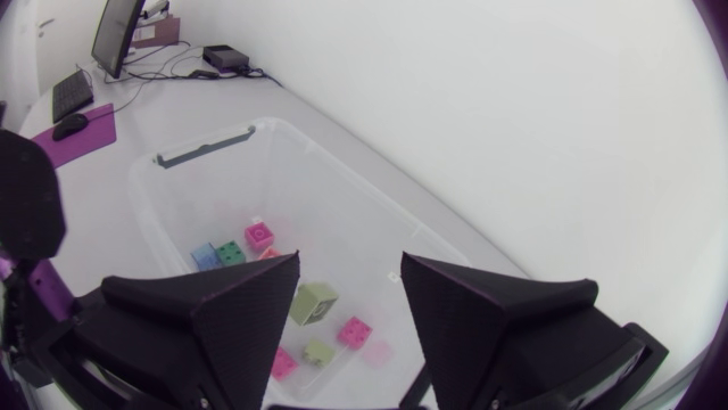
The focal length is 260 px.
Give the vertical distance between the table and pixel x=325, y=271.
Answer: 0.9 inches
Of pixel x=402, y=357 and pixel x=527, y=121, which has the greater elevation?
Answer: Pixel x=527, y=121
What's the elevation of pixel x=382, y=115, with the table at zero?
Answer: 3.6 inches
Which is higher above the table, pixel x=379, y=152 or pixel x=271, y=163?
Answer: Pixel x=271, y=163
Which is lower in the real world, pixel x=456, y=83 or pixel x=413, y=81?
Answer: Pixel x=413, y=81
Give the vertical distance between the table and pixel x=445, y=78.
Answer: 9.8 inches
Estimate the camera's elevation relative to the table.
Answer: 12.7 inches
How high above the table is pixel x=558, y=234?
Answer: 4.9 inches
